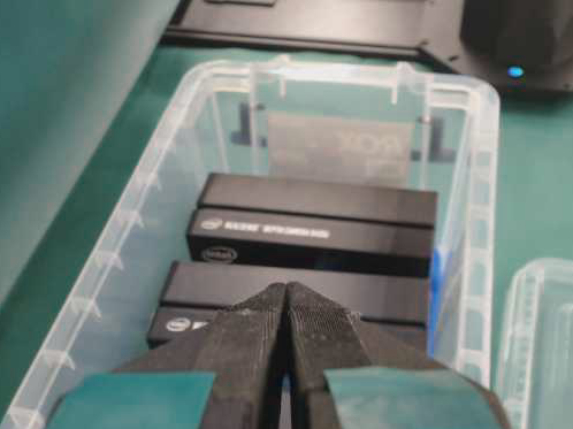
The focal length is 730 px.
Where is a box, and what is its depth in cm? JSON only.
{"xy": [221, 235], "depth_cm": 41.8}
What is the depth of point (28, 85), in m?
0.55
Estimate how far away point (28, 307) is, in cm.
53.6
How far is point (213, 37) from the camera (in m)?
0.76
